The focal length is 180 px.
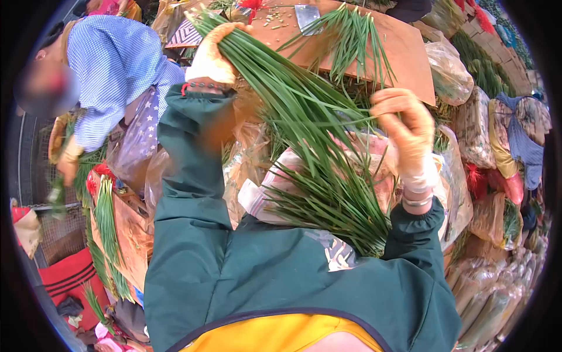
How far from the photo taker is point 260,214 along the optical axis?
0.43m

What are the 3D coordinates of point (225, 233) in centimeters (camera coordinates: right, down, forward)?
(-9.8, 9.9, 28.5)

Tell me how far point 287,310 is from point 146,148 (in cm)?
68.8

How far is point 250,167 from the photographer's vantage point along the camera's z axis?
0.64 metres

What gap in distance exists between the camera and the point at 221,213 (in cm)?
28.9

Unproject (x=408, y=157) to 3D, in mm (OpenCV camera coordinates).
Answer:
(159, -22, 188)

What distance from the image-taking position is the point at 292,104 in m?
0.23

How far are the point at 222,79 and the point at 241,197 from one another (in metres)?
0.34

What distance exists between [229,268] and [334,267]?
0.16 m

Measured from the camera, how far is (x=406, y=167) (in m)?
0.20

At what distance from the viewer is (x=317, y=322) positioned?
132 mm

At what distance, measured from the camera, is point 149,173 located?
0.57 metres

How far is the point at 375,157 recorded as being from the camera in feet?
1.27

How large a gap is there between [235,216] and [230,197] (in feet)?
0.25

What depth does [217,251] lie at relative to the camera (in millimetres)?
222

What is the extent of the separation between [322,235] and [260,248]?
0.372ft

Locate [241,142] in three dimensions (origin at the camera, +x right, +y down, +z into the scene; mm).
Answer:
(-150, -117, 631)
